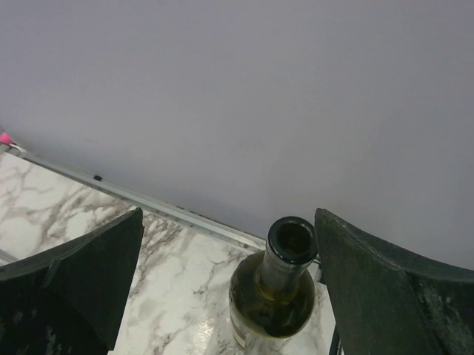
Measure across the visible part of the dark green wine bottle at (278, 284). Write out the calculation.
Real size ≈ 6.6 cm
Endpoints: (231, 283), (314, 286)
Size in the image = √((314 - 231)² + (286 - 283)²) = 83 px
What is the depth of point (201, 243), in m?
0.468
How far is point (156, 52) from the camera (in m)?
0.293
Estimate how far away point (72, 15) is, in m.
0.298
